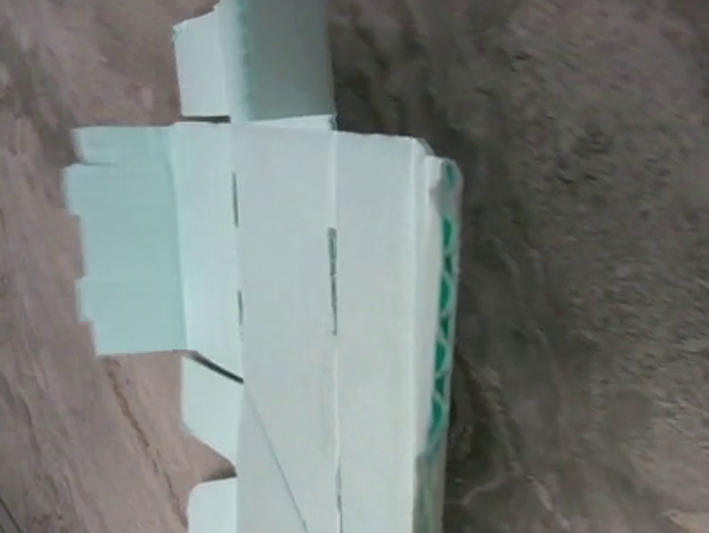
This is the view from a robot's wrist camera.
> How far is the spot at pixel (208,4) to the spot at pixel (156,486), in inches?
9.3 inches.
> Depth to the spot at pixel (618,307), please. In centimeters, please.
15.3 centimeters.
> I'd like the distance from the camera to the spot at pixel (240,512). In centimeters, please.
28.0 centimeters.
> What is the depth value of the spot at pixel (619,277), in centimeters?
15.2 centimeters.
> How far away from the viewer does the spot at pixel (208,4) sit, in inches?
11.1 inches.
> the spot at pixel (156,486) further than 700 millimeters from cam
No.
